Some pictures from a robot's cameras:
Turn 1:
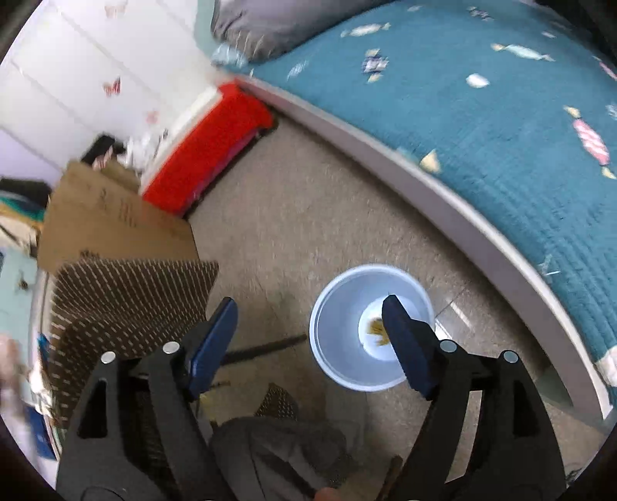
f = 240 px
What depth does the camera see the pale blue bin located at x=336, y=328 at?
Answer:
56.4 centimeters
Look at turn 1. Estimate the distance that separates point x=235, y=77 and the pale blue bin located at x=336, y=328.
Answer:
122.5 centimeters
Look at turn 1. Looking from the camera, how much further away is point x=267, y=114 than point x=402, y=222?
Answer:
41.4 centimeters
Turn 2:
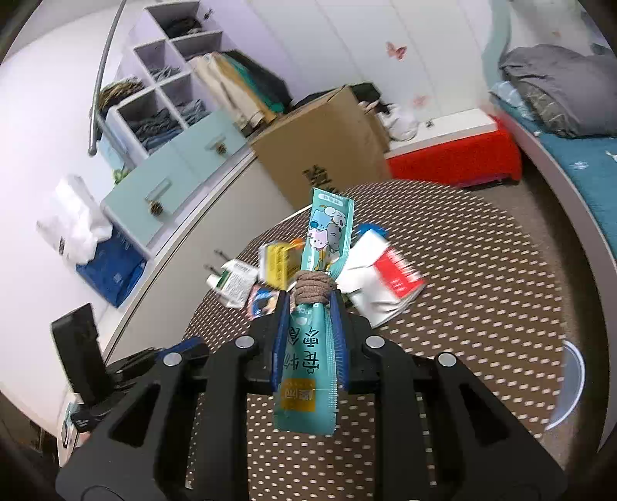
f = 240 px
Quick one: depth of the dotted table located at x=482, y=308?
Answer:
16.9 centimeters
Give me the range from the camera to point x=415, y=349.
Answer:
18.3 centimeters
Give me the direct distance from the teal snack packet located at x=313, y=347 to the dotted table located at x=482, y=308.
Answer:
17.4 centimeters
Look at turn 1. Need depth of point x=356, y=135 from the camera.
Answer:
42.6 centimeters
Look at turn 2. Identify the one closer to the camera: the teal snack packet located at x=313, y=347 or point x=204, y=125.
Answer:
the teal snack packet located at x=313, y=347
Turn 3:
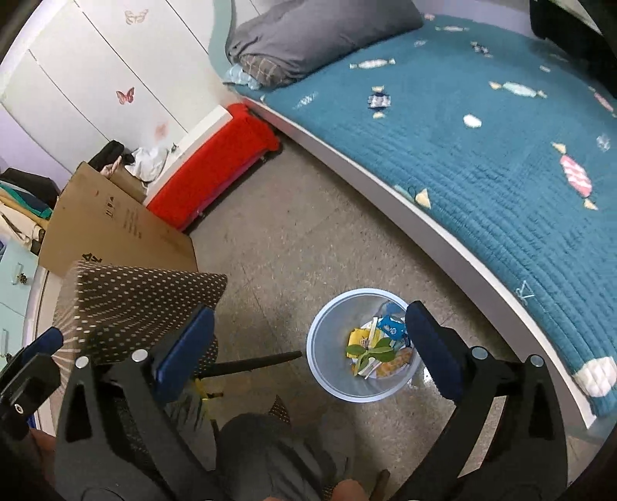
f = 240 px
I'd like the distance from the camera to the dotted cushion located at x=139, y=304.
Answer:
26.4 centimeters
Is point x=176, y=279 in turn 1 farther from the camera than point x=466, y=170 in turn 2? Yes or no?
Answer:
no
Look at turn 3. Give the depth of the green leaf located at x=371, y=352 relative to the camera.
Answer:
58.5 centimeters
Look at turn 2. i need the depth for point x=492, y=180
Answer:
103.7 centimeters
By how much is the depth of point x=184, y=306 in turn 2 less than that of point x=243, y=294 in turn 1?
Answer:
23.4 centimeters
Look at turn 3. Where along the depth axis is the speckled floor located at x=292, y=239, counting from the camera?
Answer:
99.8 centimeters
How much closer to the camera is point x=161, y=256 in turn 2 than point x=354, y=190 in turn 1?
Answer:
17.4 centimeters
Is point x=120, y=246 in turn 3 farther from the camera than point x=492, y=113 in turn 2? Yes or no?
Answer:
no
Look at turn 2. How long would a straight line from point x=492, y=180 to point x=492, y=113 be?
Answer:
48.2 centimeters
